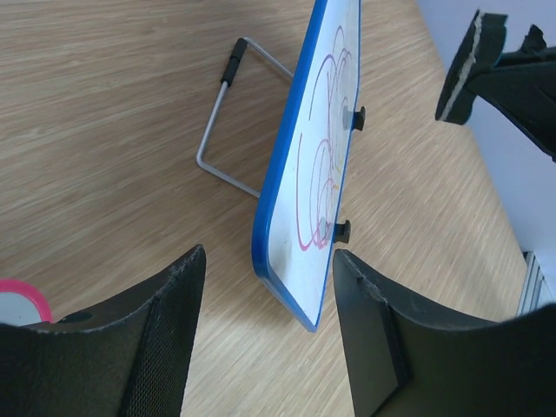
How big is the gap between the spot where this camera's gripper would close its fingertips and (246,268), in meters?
0.146

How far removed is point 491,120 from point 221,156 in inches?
25.81

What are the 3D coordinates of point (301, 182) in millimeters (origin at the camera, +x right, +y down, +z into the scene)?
(11, -14, 171)

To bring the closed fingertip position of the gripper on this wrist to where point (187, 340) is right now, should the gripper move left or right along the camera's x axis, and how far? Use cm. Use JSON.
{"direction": "left", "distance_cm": 2.7}

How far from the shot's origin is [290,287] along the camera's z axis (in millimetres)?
182

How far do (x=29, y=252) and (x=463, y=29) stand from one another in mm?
789

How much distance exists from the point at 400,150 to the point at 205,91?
0.314m

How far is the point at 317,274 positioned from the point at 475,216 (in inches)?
19.38

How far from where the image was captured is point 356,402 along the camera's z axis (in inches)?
4.32

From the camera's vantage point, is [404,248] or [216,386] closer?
[216,386]

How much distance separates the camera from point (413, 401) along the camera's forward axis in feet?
0.235

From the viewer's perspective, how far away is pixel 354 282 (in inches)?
4.39

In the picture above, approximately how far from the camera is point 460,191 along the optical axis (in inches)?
23.84

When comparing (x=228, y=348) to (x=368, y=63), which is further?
(x=368, y=63)

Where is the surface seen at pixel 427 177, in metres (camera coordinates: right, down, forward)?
(0.235, -0.052, 0.535)

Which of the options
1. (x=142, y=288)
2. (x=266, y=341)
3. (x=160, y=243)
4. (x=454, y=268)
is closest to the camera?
(x=142, y=288)

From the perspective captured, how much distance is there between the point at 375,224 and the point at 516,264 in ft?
1.637

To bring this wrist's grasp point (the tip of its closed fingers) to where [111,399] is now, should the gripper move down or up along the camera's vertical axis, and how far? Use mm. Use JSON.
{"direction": "down", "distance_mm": 18}

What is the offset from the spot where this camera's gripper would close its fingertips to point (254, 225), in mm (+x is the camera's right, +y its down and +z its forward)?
(-6, -13, -20)

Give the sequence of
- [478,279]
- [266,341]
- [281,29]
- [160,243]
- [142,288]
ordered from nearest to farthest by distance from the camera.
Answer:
[142,288] → [160,243] → [266,341] → [281,29] → [478,279]

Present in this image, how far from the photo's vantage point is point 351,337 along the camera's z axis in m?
0.115

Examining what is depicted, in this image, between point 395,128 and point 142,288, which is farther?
point 395,128

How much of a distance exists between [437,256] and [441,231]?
0.153 feet

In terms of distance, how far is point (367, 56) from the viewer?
1.616 ft

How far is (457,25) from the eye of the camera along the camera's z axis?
66.7 cm

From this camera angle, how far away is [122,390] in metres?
0.065

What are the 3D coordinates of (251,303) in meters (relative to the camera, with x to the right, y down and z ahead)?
(-0.023, 0.078, 0.286)
